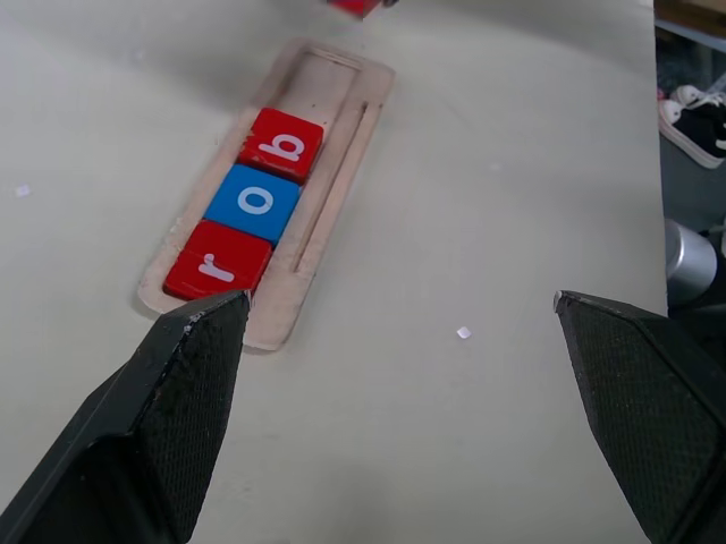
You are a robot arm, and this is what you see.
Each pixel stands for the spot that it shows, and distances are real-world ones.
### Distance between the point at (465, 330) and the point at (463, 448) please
4.5 centimetres.

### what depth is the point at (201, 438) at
7.4 centimetres.

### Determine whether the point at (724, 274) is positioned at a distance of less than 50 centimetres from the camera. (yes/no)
Yes.

